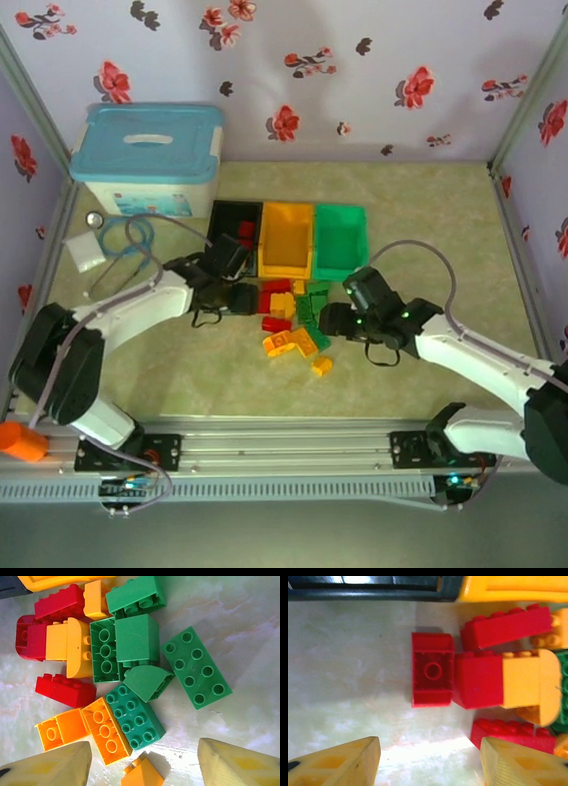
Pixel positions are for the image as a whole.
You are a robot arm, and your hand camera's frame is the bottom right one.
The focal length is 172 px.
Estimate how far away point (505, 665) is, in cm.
13.1
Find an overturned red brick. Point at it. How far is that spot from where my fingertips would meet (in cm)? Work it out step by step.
Where the fingertips would meet: at (429, 734), depth ≈ 9.5 cm
Overturned red brick: at (432, 669), depth ≈ 13.4 cm
Ahead = object depth - fingertip depth = 13.4 - 9.5 = 3.9 cm
Right of the fingertips ≈ 0.2 cm
Down from the fingertips ≈ -3.8 cm
Total distance = sqrt(ahead^2 + right^2 + down^2) = sqrt(3.9^2 + 0.2^2 + (-3.8)^2) = 5.4 cm
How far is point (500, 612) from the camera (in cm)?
12.8
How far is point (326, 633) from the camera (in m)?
0.136
